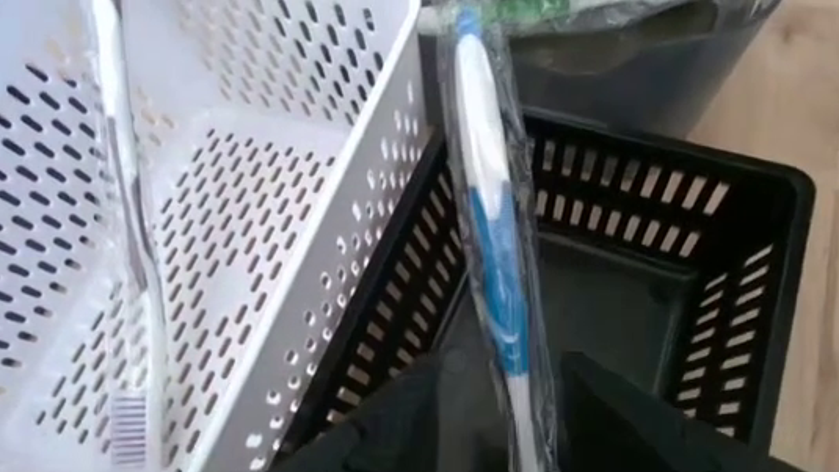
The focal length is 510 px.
1. To come in line with the stationary gripper, must the white bin at (257, 181) move to the left? Answer yes or no.
No
2. From the viewpoint of the camera, is the white bin at (257, 181) to the right or left of the black bin at (657, 292)?
left
3. To bring the pale toothbrush at (135, 232) to the black bin at (657, 292), is the motion to the right or to the left in the image?
right
4. In this image, which way should the gripper move vertically to get farther from the white bin at (257, 181)? Answer up or down.
down
5. Given the white bin at (257, 181), is the black bin at (657, 292) down or up from it in the picture?
down
